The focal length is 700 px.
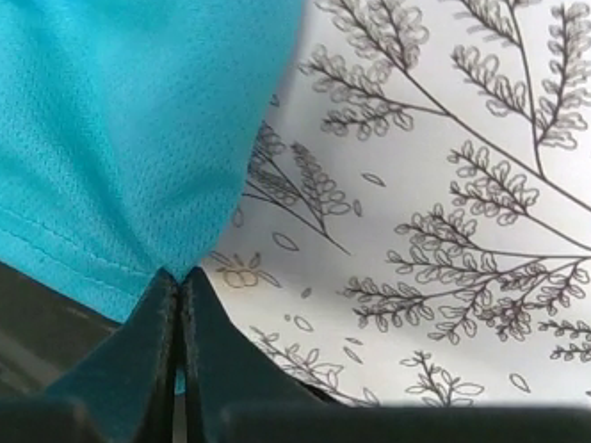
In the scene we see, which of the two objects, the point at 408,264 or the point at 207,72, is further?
the point at 408,264

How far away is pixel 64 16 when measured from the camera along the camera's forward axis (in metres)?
0.144

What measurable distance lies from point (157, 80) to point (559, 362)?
105 mm

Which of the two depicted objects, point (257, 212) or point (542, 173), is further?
point (257, 212)

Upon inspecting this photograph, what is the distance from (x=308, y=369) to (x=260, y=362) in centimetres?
9.1

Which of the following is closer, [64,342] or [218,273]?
[218,273]

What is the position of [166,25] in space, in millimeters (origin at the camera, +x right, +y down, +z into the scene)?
(-25, -39, 135)

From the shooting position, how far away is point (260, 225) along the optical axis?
0.166 m

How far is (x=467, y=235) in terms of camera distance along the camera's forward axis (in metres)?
0.152

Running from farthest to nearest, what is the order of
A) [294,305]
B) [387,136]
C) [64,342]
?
[64,342]
[294,305]
[387,136]

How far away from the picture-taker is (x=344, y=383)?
18.2 centimetres

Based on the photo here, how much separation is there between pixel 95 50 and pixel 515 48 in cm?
8.3

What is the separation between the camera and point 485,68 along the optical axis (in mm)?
134

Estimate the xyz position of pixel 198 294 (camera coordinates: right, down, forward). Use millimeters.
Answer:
(-17, 13, 125)

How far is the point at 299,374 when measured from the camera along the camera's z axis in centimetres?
18.6

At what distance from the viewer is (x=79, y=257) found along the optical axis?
0.549 ft

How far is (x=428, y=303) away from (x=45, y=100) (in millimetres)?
97

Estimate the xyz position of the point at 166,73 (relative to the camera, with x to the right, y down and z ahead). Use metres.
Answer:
(-0.026, -0.030, 0.137)

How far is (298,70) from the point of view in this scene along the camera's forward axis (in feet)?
0.473

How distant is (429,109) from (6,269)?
0.432 feet

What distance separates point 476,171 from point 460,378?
0.053 meters

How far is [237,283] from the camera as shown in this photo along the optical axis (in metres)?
0.176

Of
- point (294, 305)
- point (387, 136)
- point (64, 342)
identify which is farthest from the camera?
point (64, 342)
